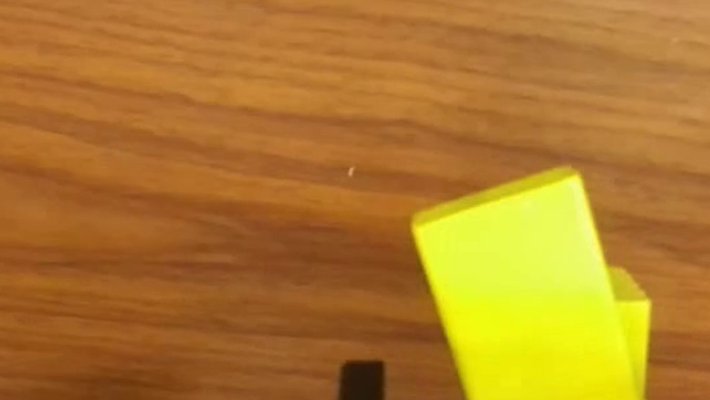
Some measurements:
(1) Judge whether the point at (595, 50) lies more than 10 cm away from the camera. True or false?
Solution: true
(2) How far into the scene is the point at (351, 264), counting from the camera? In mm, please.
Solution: 272 mm
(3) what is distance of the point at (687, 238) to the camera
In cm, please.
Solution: 26.5 cm
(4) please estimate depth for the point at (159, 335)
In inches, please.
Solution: 11.0 in
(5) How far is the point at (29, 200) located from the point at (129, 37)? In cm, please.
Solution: 5.4 cm
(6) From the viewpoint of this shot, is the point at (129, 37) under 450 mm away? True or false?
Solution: true
